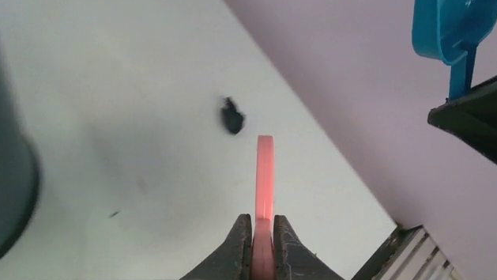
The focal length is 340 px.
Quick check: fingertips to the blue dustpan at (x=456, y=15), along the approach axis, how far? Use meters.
In the gripper's forward direction, the gap from the tips to the blue dustpan at (x=456, y=15) measures 0.194 meters.
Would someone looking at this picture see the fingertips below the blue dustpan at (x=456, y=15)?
Yes.
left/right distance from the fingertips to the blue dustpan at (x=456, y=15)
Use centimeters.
The TCP must translate sideways to align with the blue dustpan at (x=456, y=15), by 15.2 centimeters right.
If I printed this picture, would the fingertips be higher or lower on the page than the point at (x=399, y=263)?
In the picture, the fingertips appear higher than the point at (x=399, y=263).
